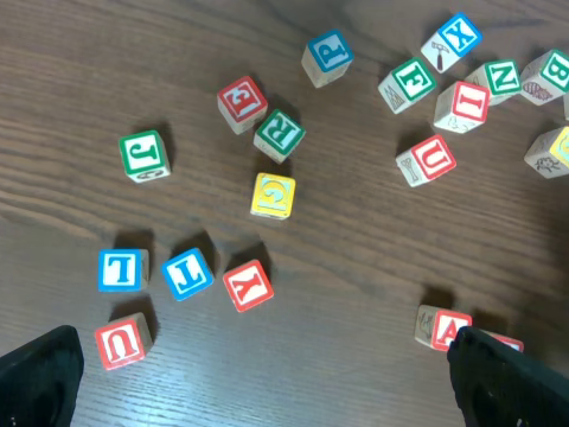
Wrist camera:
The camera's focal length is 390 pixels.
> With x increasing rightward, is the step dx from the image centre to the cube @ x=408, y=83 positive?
yes
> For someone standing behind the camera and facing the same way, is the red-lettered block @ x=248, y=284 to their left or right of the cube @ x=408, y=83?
left
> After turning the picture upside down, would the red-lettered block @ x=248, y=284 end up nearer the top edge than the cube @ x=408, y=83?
yes
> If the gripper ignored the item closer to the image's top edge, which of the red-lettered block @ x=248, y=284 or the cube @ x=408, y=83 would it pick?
the red-lettered block
